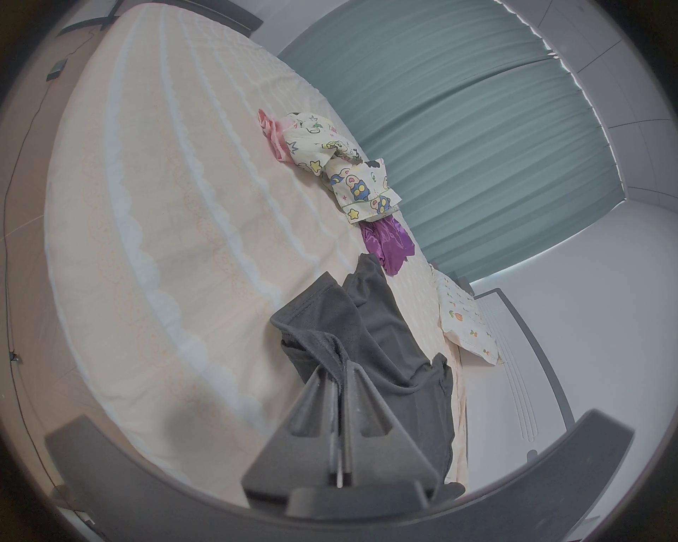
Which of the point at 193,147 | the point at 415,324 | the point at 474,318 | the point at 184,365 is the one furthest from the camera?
the point at 474,318

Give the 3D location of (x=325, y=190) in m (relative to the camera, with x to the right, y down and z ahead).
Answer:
(-0.025, -0.157, 0.338)

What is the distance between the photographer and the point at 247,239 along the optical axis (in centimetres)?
15.8

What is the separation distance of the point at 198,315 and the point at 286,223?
0.144 m

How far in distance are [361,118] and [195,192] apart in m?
1.763

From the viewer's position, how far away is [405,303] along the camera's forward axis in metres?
0.449

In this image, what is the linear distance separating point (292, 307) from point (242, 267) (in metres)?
0.055

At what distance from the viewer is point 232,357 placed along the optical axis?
10.8 centimetres

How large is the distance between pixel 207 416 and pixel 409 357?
33.8cm

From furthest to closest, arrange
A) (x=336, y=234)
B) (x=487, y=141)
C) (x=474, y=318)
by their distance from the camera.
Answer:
(x=487, y=141)
(x=474, y=318)
(x=336, y=234)

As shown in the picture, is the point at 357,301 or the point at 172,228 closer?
the point at 172,228

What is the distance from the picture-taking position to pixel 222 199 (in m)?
0.150

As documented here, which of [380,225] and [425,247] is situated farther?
[425,247]

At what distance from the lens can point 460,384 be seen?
0.683 metres

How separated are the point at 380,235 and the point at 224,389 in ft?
1.224

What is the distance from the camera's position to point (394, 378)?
9.65 inches

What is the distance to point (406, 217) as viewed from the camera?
153.9 cm

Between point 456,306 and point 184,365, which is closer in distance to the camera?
point 184,365

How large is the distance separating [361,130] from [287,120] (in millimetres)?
1511

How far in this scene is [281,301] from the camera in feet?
0.534

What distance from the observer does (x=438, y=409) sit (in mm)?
358

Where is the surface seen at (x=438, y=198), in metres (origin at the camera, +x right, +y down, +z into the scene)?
(0.851, -0.611, 1.371)

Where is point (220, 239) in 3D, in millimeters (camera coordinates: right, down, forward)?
(-98, -26, 135)
